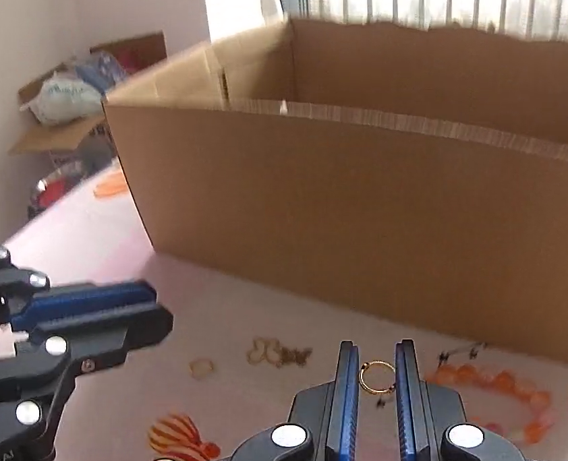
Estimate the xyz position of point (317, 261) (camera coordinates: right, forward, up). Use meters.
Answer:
(0.016, 0.199, -0.015)

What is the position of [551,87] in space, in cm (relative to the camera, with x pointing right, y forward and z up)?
(19.0, 24.6, 11.1)

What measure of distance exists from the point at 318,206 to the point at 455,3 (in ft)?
6.97

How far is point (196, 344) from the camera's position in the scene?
0.703ft

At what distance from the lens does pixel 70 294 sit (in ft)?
0.49

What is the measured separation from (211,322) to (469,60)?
0.26 m

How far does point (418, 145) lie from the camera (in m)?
0.13

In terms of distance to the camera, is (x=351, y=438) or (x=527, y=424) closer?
(x=351, y=438)

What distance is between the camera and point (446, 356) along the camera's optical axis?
180 millimetres

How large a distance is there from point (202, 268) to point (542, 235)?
19.8 cm

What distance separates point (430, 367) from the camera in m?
0.18

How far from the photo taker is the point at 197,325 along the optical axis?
0.739 ft

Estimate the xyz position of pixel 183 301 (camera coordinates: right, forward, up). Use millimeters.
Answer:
(-61, 241, -41)

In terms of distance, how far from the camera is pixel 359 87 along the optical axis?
0.34 m

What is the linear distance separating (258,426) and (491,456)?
0.13 m

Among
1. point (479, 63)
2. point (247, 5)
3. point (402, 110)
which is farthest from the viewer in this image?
point (247, 5)

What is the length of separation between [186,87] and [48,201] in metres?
0.80

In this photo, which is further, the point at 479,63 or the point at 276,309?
the point at 479,63

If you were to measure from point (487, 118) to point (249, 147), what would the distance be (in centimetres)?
21.5

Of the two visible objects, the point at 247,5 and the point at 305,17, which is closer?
the point at 305,17

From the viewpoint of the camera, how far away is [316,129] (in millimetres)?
148

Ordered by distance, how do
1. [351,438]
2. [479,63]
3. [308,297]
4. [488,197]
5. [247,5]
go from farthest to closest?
[247,5]
[479,63]
[308,297]
[488,197]
[351,438]

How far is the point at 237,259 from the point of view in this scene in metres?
0.24
